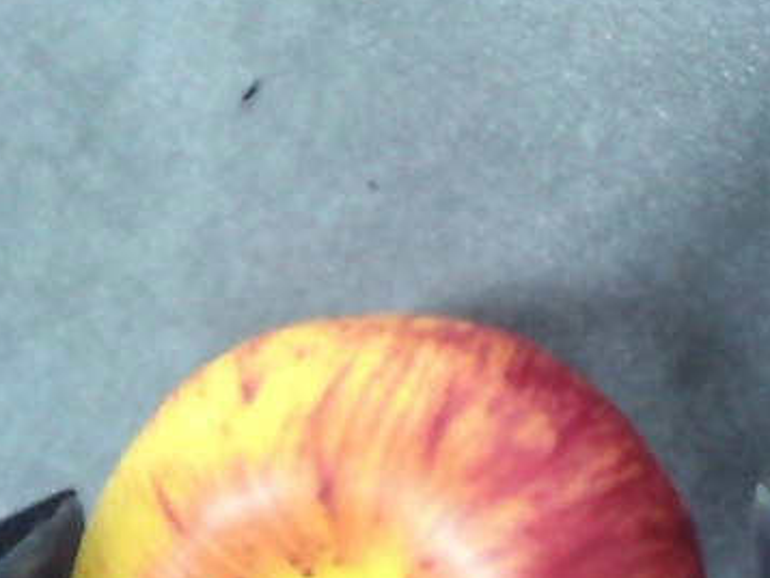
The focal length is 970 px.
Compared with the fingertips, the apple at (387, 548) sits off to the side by 0.4 centimeters to the left.
